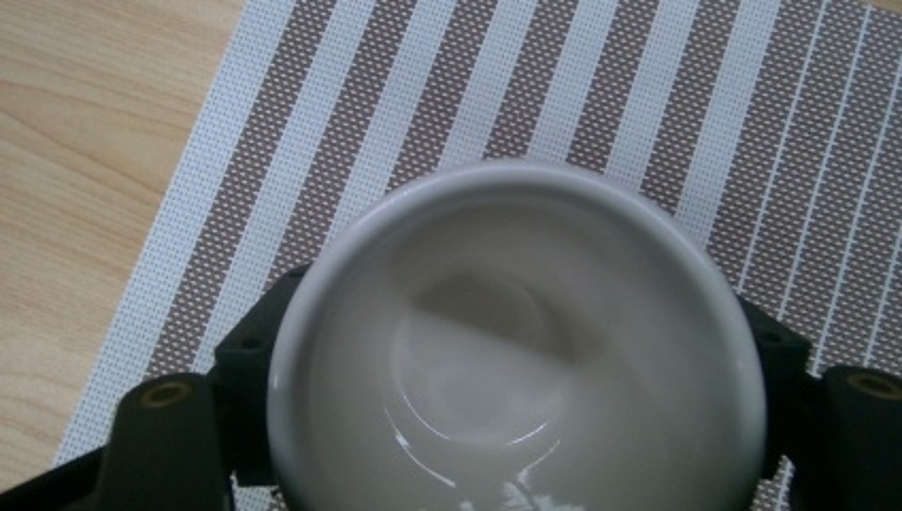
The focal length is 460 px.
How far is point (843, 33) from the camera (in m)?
0.136
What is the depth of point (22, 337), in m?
0.128
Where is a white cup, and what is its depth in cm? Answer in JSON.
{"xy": [515, 369], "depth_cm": 9.9}
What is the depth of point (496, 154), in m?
0.133
